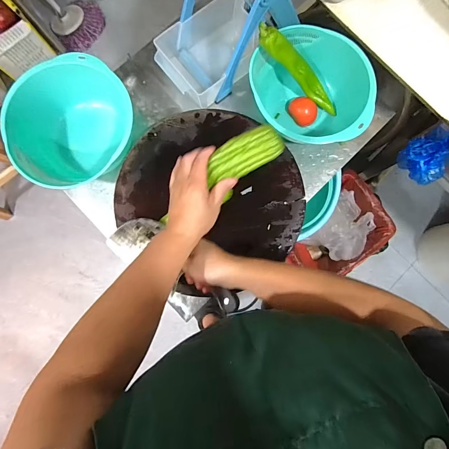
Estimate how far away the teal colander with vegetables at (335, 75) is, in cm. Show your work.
Endpoints: (249, 82), (376, 82)
Actual span ≈ 24.1 cm
Span in the image = 376 − 249 = 127 px
Focal length ≈ 300 px
Depth = focal length × actual span ÷ span in the image = 300 × 24.1 ÷ 127 = 56.9 cm
